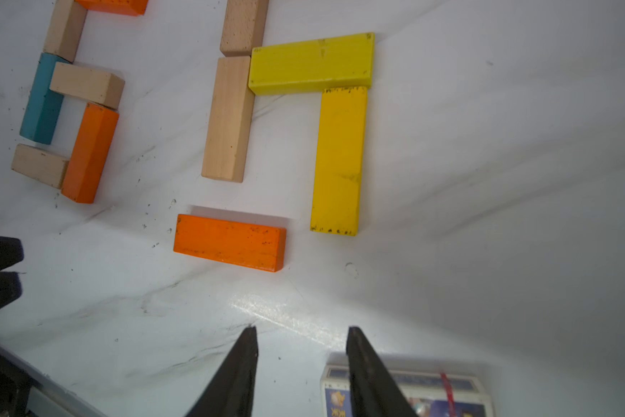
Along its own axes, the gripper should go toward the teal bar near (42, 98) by 11 in to the left and 3 in up.
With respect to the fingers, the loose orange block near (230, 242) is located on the left.
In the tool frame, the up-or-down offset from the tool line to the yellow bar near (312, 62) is 4 in up.
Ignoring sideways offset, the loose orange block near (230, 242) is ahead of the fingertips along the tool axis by 3 in.
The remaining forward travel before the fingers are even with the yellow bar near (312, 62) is 5 in.
